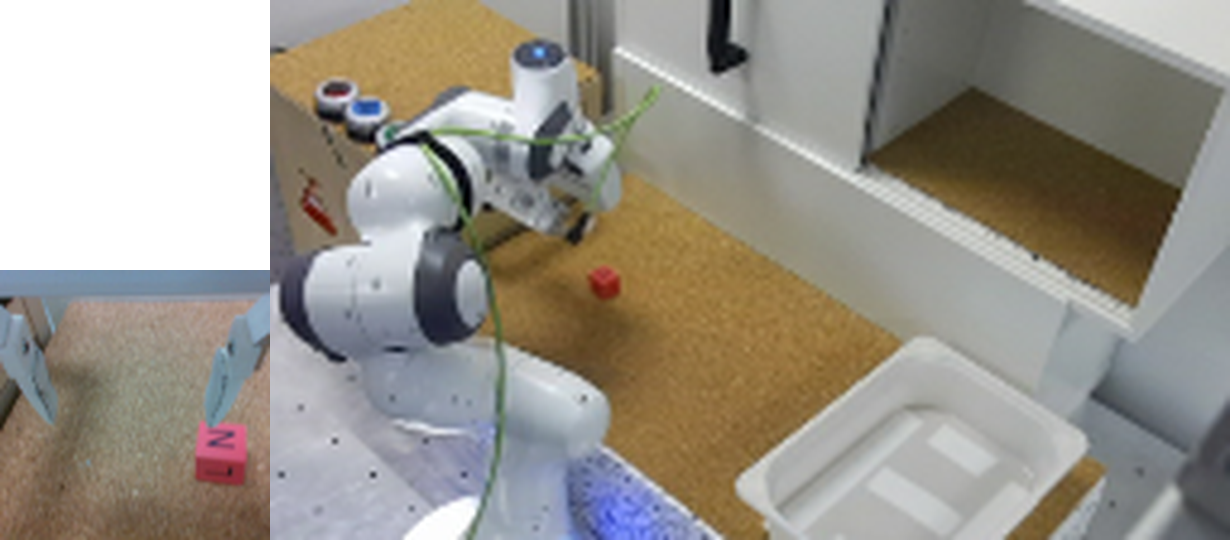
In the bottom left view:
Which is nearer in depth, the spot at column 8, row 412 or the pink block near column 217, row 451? The pink block near column 217, row 451 is nearer the lens.
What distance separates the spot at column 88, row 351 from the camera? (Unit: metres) I'd estimate 0.395 m.
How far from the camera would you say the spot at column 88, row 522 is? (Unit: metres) Somewhere near 0.258 m.
